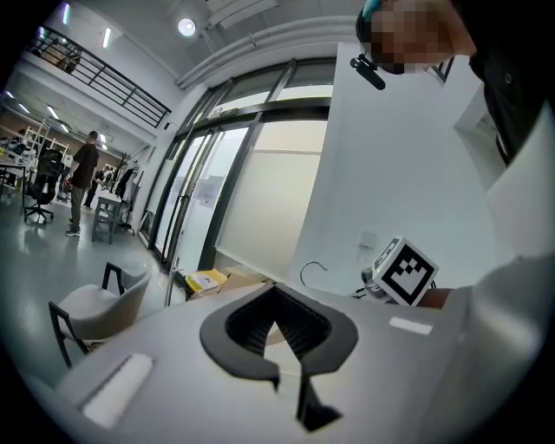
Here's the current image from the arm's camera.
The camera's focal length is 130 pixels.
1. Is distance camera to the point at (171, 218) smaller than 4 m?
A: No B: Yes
B
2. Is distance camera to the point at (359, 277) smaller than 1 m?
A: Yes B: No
A
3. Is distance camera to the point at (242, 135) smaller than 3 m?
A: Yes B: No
A
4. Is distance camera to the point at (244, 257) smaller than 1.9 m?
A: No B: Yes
B
